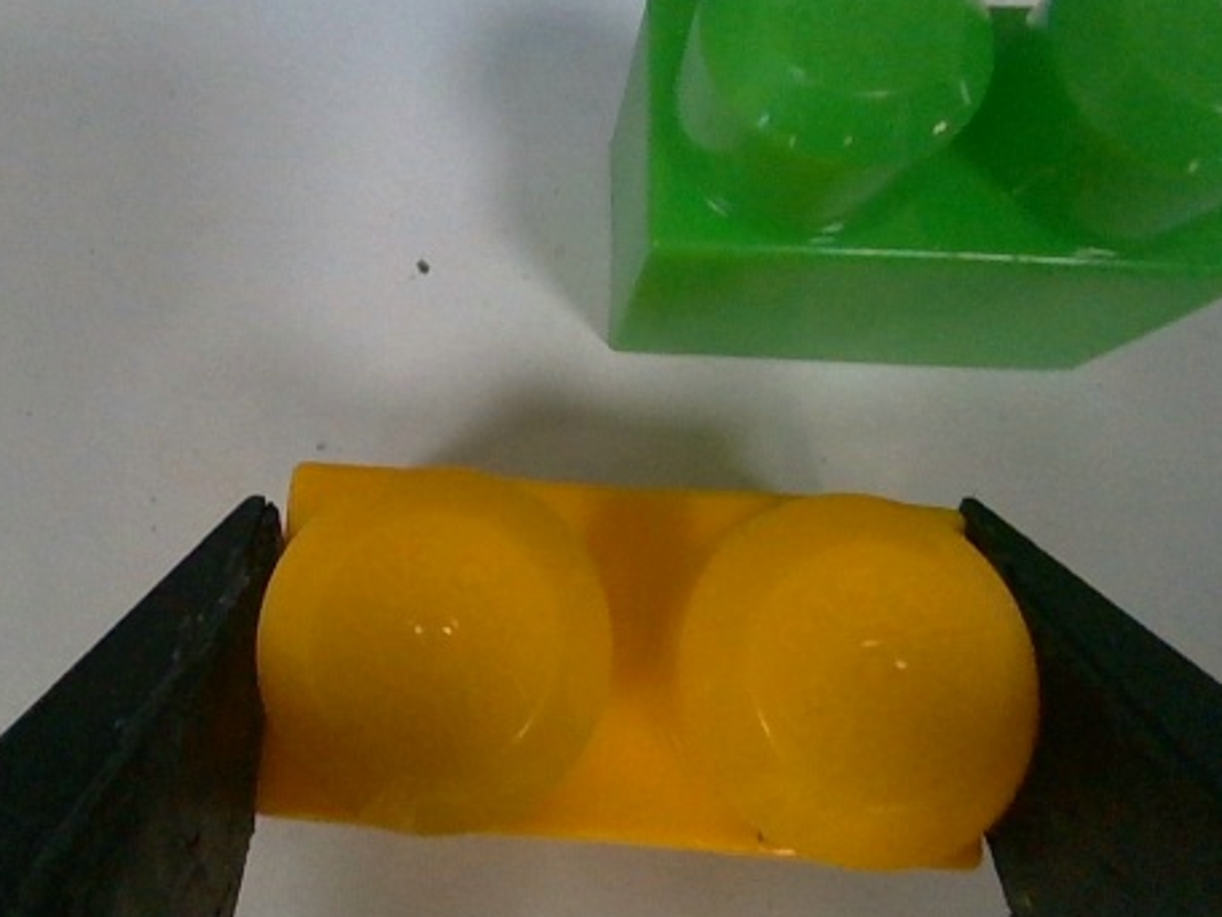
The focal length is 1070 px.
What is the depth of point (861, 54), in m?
0.091
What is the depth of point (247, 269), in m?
0.144
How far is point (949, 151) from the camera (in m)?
0.107
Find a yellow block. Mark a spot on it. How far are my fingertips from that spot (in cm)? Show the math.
Where the fingertips would meet: pixel (607, 539), depth ≈ 10.2 cm
Yellow block: pixel (719, 671), depth ≈ 7.8 cm
Forward = object depth - fingertip depth = 7.8 - 10.2 = -2.4 cm
Right of the fingertips ≈ 0.6 cm
Down from the fingertips ≈ 0.5 cm
Total distance = √(forward² + right² + down²) = √((-2.4)² + 0.6² + 0.5²) = 2.5 cm
